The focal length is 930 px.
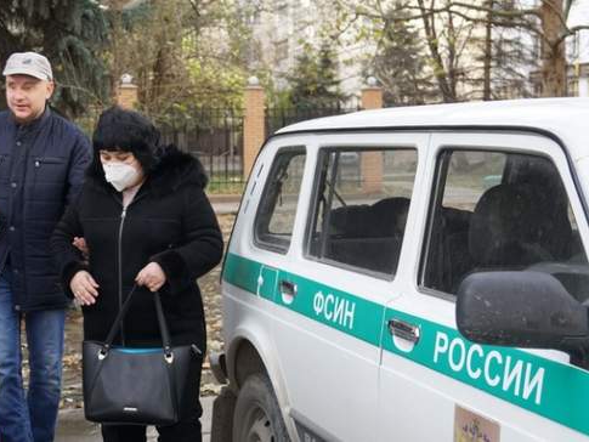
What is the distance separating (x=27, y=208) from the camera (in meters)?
4.47

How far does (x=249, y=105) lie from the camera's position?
22474 millimetres

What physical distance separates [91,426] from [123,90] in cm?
1499

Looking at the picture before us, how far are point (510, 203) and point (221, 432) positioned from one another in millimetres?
2467

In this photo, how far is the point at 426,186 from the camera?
3073mm

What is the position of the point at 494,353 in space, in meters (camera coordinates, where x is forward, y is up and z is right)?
(2.55, -0.36, 0.55)

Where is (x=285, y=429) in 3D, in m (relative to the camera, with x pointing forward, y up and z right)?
(3.86, -0.87, -0.04)

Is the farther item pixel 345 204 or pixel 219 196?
pixel 219 196

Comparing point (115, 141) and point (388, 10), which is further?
point (388, 10)

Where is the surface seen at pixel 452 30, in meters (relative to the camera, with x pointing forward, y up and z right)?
(17.58, 3.59, 2.98)

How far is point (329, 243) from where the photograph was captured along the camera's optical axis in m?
3.79

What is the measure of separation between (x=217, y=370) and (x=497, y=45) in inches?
1087

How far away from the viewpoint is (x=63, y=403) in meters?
6.42

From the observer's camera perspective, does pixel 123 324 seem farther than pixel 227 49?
No

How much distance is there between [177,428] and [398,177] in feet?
5.27

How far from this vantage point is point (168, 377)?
3938mm

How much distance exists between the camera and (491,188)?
2.87m

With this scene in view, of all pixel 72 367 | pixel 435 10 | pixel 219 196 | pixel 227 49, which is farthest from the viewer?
pixel 227 49

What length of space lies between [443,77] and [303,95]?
22.1 m

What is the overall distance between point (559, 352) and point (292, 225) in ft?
6.31

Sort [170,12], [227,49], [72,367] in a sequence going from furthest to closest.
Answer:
1. [227,49]
2. [170,12]
3. [72,367]

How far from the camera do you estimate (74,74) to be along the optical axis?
9.01m

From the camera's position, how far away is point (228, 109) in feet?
83.0
